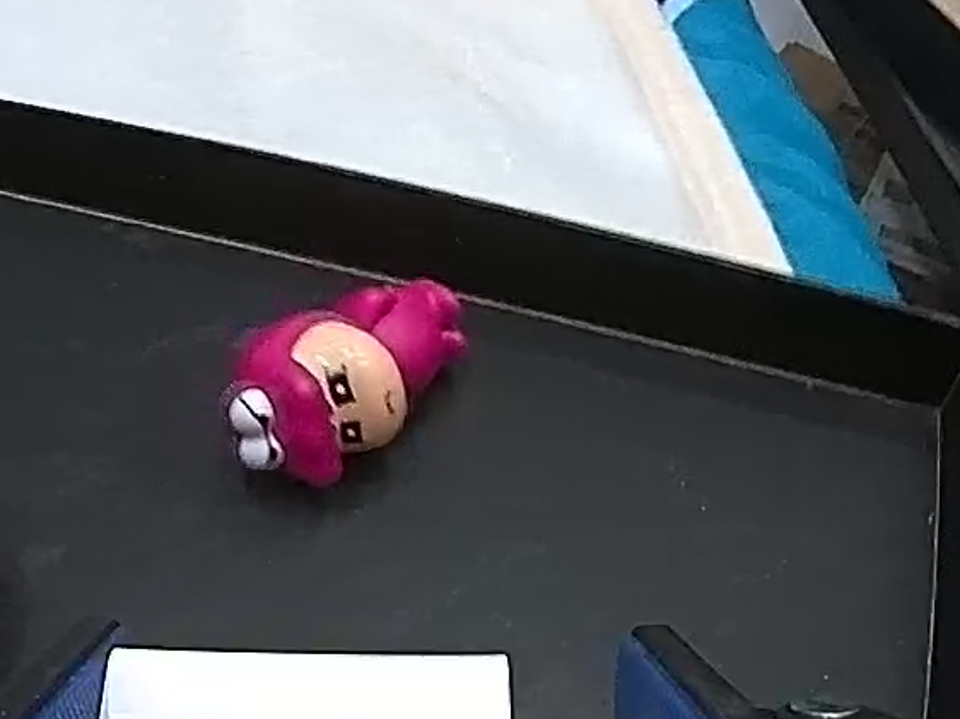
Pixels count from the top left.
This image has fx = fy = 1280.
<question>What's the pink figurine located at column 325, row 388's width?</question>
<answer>37mm</answer>
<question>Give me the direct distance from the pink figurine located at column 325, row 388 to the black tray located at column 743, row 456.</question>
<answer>113mm</answer>
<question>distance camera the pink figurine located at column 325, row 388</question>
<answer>295mm</answer>
